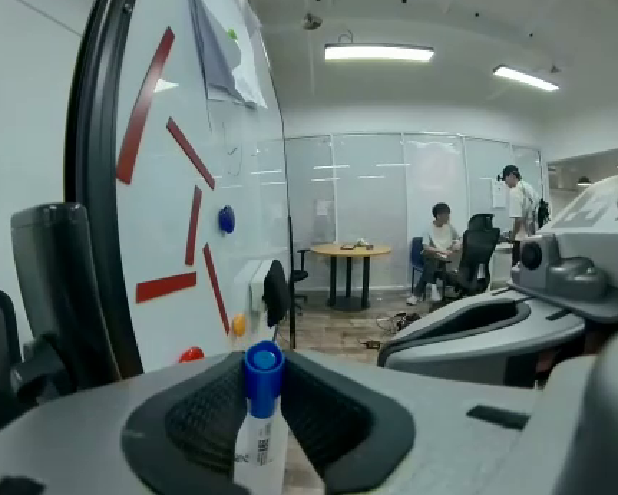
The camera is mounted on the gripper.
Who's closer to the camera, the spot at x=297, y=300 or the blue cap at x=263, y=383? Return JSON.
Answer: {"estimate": "blue cap at x=263, y=383"}
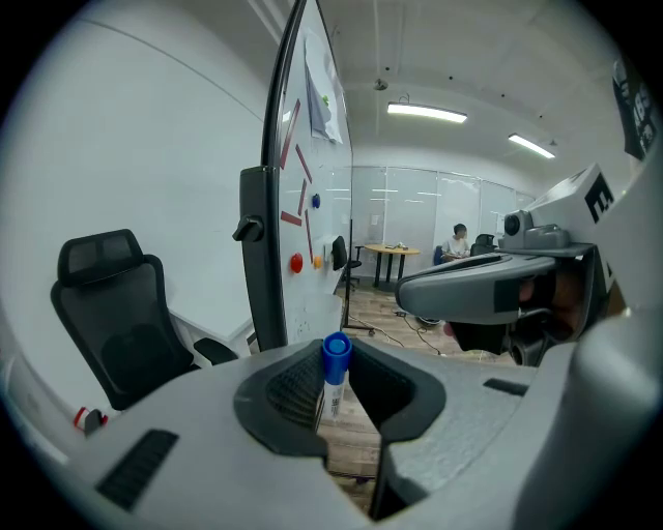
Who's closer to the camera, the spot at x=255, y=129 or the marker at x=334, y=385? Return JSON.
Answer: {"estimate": "marker at x=334, y=385"}
